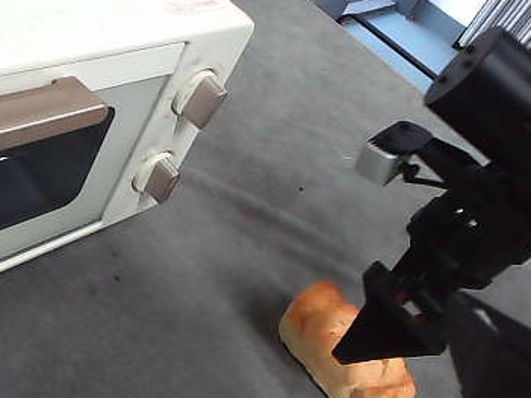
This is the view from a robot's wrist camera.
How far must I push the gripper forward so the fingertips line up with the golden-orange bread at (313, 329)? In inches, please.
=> 12.5 inches.
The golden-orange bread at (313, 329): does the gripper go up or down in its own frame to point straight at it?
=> Down.
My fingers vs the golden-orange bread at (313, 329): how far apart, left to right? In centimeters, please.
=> Right by 8.4 centimeters.
